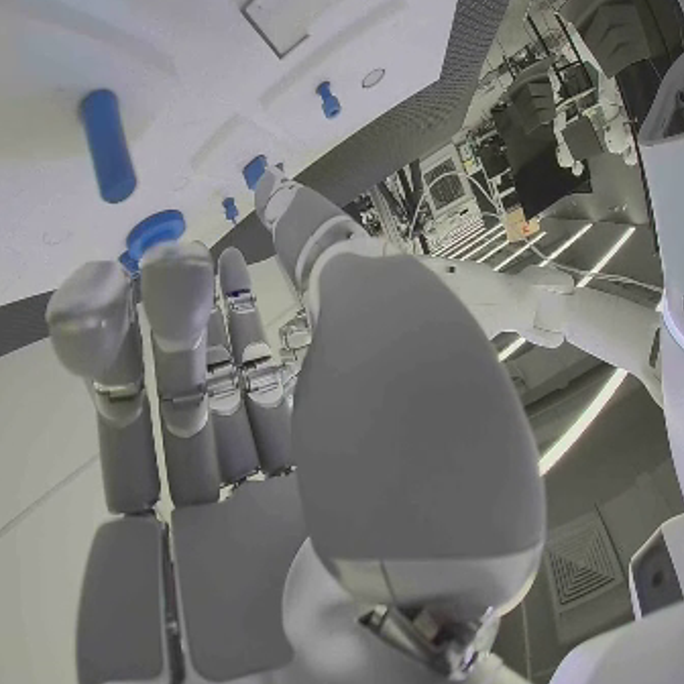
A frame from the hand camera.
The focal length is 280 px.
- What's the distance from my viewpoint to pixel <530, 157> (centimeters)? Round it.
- 220cm
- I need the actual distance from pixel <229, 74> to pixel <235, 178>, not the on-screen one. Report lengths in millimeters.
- 116mm
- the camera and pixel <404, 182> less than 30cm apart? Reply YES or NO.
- NO
